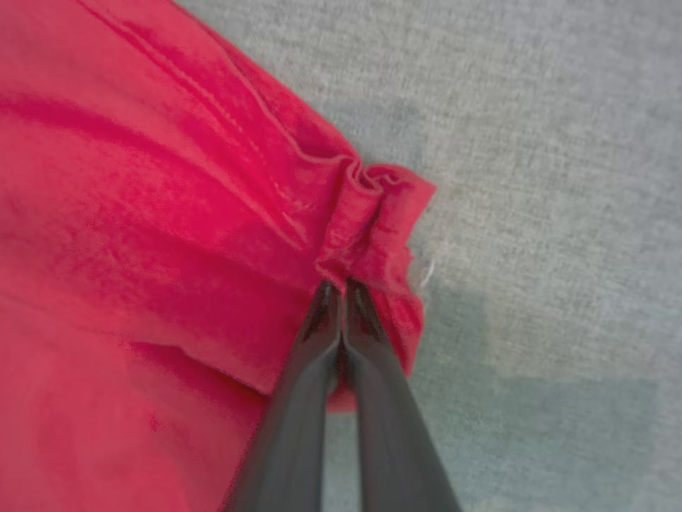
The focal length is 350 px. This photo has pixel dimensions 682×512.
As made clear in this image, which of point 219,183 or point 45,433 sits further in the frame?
point 45,433

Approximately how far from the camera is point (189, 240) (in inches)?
3.85

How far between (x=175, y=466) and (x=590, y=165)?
152mm

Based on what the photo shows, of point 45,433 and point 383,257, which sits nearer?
point 383,257

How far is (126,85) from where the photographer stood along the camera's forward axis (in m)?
0.091

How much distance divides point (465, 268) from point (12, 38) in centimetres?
14.1

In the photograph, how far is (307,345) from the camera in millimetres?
76

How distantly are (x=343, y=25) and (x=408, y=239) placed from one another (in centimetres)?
5.6

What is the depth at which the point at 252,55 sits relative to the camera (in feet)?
0.284

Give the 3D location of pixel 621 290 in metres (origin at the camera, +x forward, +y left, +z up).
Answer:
(0.094, -0.075, -0.009)

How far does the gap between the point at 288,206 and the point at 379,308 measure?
0.037 meters

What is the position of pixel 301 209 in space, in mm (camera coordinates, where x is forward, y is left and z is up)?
(93, 11, 12)

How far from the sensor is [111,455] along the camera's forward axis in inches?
4.45

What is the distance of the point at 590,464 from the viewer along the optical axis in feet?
0.342

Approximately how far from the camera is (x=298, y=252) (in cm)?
9.6

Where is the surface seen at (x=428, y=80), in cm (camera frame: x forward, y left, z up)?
(8.6, -2.2, 4.4)

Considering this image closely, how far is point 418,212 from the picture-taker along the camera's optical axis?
3.54 inches

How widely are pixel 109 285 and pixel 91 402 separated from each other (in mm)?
43

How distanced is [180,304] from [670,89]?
14.2cm

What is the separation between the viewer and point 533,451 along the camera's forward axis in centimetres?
10.4
